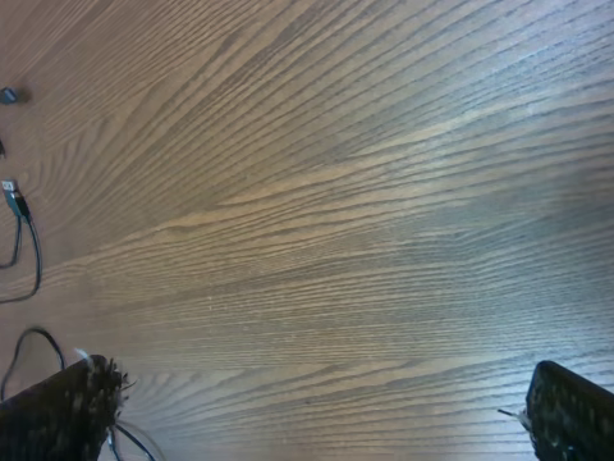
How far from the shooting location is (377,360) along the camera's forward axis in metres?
0.33

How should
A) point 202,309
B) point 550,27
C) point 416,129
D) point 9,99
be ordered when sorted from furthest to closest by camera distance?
point 9,99, point 202,309, point 416,129, point 550,27

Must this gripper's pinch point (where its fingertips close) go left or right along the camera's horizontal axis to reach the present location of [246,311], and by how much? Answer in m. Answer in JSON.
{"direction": "left", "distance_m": 0.062}

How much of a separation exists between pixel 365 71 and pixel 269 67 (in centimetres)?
7.9

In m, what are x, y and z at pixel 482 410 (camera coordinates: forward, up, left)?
(0.298, -0.132, -0.130)

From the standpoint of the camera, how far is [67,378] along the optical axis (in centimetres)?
8.1

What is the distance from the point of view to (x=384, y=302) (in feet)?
1.04

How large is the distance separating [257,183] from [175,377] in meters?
0.27

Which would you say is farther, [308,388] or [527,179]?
[308,388]

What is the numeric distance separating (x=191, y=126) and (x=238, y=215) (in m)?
0.09

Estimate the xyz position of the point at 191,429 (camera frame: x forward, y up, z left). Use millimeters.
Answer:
(501, -237, 137)

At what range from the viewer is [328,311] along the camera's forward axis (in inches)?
13.67

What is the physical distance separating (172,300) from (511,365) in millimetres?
333

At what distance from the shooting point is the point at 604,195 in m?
0.22

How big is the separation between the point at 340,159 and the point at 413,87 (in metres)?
0.07

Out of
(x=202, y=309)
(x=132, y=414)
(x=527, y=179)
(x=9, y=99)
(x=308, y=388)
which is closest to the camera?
(x=527, y=179)

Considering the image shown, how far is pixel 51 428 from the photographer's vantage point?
7.2 centimetres

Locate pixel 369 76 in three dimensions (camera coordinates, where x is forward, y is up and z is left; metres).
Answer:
(0.276, 0.104, -0.042)

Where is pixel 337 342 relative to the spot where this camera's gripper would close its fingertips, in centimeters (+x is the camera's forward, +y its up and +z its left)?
(25.6, -6.0, -2.1)

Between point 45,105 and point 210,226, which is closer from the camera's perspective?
point 210,226

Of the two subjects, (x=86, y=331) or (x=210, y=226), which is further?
(x=86, y=331)

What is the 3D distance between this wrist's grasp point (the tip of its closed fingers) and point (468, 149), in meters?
0.21

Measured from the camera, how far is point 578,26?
0.21 meters

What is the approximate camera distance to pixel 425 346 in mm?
308

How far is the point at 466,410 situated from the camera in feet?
1.00

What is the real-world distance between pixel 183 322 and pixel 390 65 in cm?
33.3

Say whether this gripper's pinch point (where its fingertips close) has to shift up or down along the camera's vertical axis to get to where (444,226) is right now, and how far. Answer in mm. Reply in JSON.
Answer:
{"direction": "up", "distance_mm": 37}
